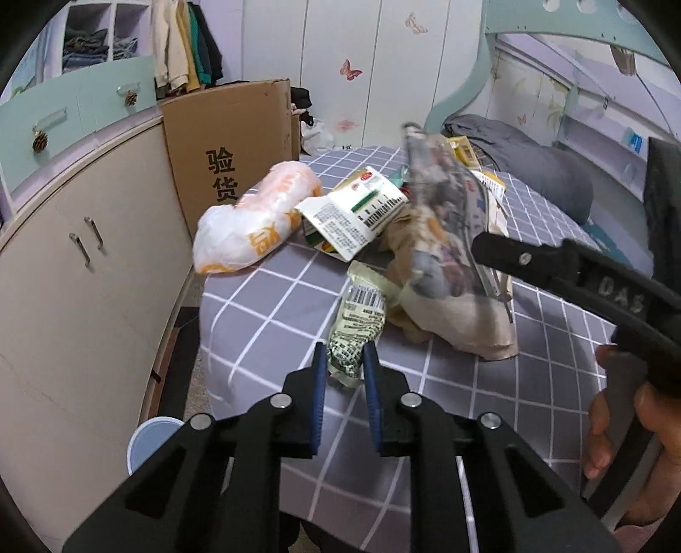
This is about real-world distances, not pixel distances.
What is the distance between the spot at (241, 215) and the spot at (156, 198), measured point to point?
85 cm
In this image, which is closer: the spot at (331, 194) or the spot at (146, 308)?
the spot at (331, 194)
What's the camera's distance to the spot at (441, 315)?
13 cm
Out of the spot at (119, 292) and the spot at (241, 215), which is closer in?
the spot at (241, 215)
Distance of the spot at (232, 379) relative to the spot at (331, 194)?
15 cm
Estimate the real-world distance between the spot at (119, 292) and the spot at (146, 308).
16 cm
